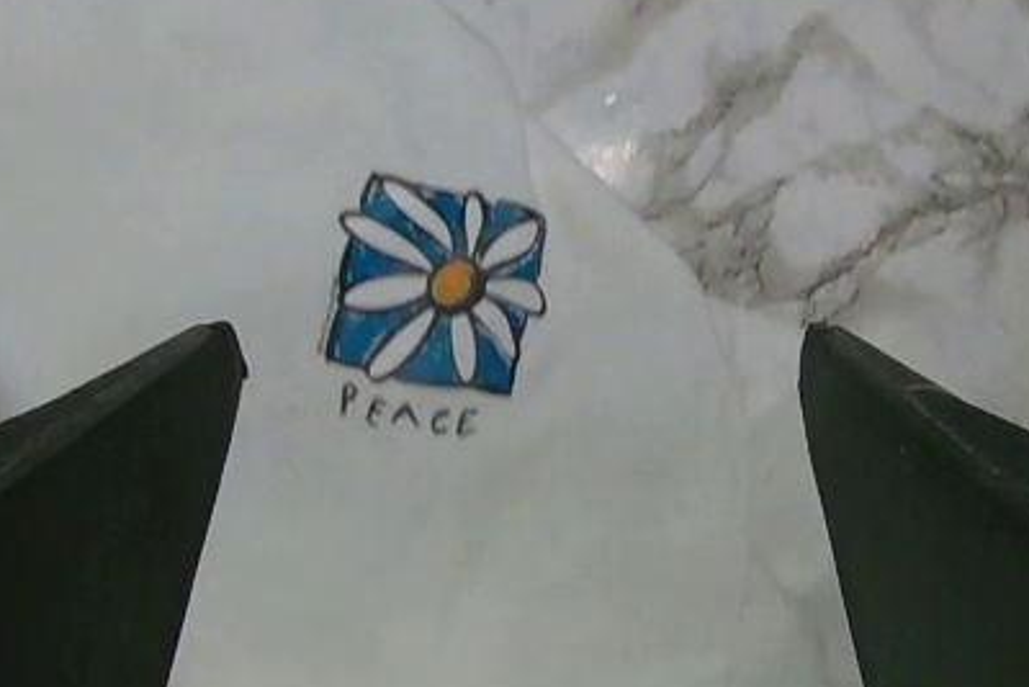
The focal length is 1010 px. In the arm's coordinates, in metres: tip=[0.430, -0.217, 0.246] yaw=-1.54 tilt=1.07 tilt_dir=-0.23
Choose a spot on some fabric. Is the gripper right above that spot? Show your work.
Fabric: pixel (147, 75)
Spot straight below the gripper: (276, 356)
Gap right in the image ≈ -0.044 m
Gap up in the image ≈ 0.095 m
Image right, in the arm's axes = (cos(yaw), sin(yaw)) = (cos(-1.54), sin(-1.54)) = (0.031, -1.000)
Image up, in the arm's axes = (-sin(yaw), cos(yaw)) = (1.000, 0.031)
Move = gap right * image right + gap up * image up = -0.044 * (0.031, -1.000) + 0.095 * (1.000, 0.031) = (0.094, 0.047) m
New position = tip + move = (0.430, -0.217) + (0.094, 0.047) = (0.524, -0.170) m
Length of the move = sqrt(0.094^2 + 0.047^2) = 0.105 m
Lined up (within 0.02 m)? 0.105 >= 0.02, so no
